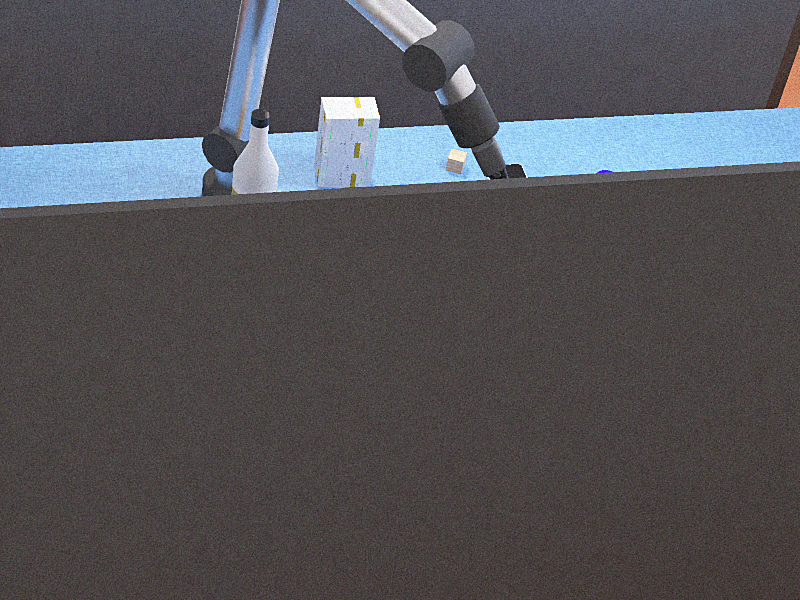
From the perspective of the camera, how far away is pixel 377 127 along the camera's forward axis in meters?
2.993

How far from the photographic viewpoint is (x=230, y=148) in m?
2.893

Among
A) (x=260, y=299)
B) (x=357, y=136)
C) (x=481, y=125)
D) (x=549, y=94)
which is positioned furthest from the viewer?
(x=549, y=94)

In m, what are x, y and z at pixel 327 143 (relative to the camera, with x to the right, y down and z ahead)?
(-0.131, -0.282, 2.999)

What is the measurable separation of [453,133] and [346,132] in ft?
1.433

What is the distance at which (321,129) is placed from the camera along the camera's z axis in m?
3.014

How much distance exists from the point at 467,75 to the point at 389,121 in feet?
3.261

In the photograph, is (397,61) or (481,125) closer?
(481,125)

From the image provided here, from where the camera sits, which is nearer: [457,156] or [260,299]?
[260,299]

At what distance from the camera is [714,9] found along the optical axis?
3.531 meters

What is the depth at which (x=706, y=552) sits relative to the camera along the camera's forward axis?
10.090ft

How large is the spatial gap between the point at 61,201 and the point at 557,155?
37.49 inches

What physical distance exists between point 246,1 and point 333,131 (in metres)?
0.363

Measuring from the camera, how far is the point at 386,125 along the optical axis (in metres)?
3.547

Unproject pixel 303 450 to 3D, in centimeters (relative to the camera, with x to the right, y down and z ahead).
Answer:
(-15.1, 23.5, 259.9)

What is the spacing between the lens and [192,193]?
3016mm

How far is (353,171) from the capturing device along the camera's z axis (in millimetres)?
3056
